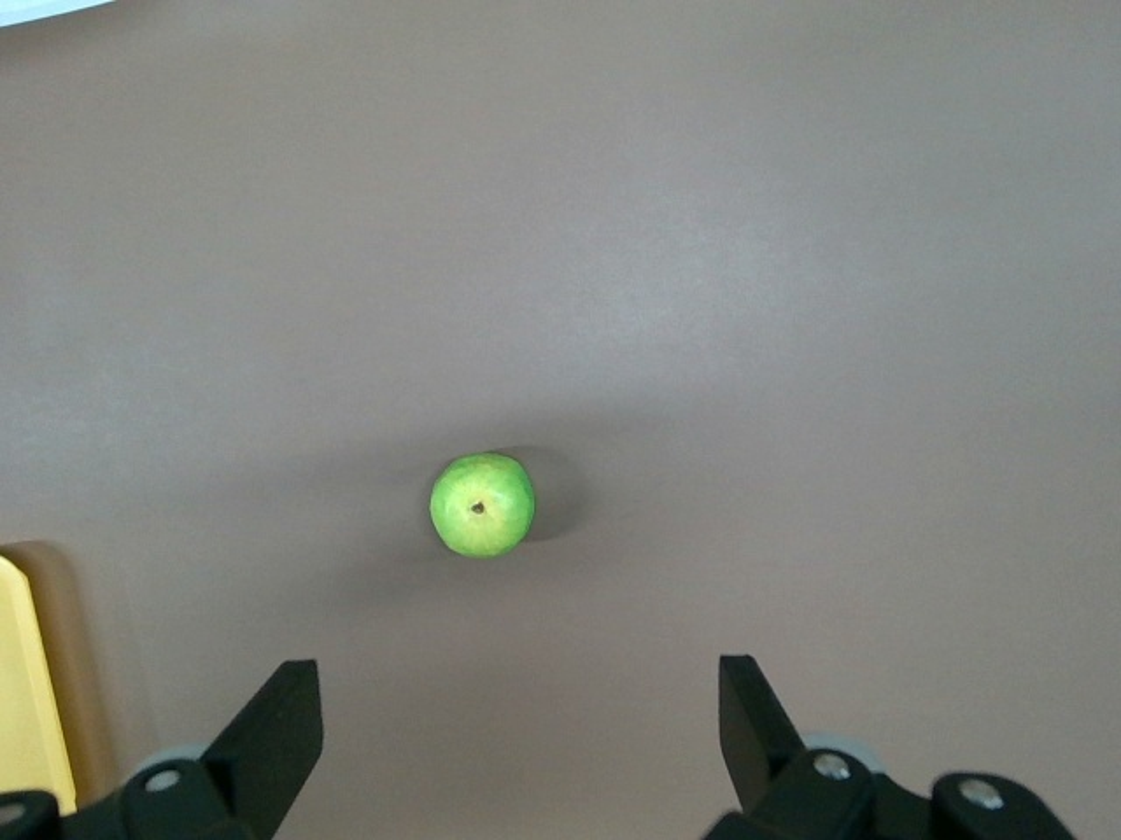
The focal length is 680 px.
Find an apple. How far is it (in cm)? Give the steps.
Location: (484, 503)
Edges: (430, 504), (535, 504)
Apparent span = 535 - 430 = 105 px
Actual span ~ 7.7 cm
Depth = focal length * actual span / apparent span = 680 * 7.7 / 105 = 49.9 cm
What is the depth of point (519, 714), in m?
0.57
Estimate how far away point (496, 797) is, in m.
0.58
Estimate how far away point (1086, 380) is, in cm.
52.5
